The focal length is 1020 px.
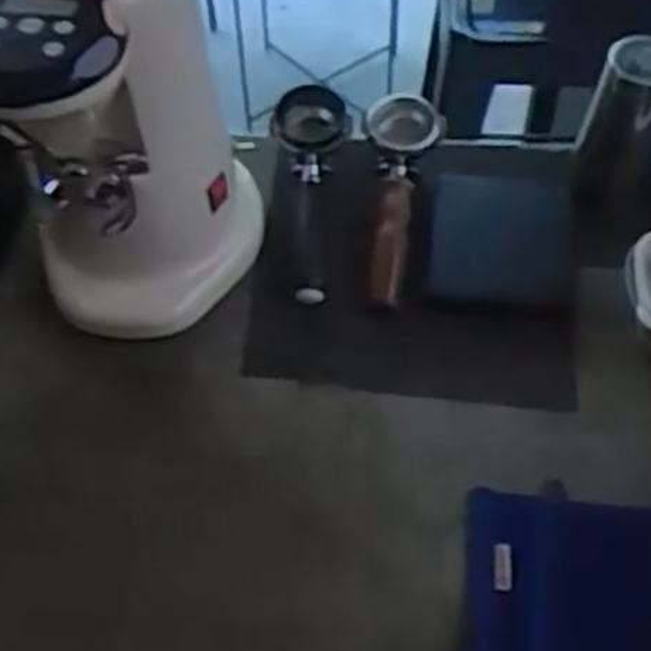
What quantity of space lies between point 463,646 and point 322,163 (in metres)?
0.482

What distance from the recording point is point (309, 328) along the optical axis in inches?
36.32

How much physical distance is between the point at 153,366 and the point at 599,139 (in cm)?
49.0

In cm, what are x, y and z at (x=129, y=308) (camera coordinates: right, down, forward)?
(-17.3, -1.5, 89.5)

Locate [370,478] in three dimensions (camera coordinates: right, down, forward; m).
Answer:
(0.037, 0.126, 0.853)

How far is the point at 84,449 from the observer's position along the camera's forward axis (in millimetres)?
872

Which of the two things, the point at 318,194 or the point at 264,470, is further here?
the point at 318,194

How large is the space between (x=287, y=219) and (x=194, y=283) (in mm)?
133

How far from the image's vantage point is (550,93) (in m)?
1.394

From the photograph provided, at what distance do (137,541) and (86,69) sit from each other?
384 mm

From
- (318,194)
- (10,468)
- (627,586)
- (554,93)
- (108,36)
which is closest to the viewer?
(108,36)

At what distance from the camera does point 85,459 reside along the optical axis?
2.846ft

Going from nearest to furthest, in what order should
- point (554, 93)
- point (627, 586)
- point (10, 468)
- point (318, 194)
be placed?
1. point (627, 586)
2. point (10, 468)
3. point (318, 194)
4. point (554, 93)

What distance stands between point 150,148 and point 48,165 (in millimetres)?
82

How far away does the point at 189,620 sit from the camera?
791 mm

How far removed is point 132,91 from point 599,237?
48.4 cm

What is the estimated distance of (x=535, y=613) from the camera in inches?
30.23

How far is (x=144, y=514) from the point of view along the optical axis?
84.0 cm

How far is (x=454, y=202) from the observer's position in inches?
39.94

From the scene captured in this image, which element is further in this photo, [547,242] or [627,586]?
[547,242]

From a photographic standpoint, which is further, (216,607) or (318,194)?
(318,194)

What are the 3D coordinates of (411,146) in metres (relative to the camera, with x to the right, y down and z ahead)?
(0.084, -0.175, 1.001)

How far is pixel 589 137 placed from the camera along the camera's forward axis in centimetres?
102.4
